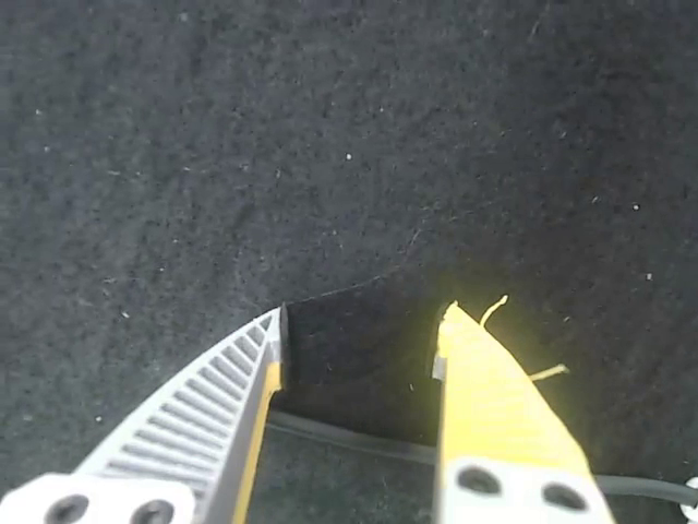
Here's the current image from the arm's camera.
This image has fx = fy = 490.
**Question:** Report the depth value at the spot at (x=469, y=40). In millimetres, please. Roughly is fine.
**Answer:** 113

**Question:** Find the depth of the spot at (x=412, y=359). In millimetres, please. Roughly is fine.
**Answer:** 124

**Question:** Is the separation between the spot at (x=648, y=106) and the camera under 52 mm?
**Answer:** no

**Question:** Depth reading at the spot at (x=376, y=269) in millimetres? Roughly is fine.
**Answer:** 119

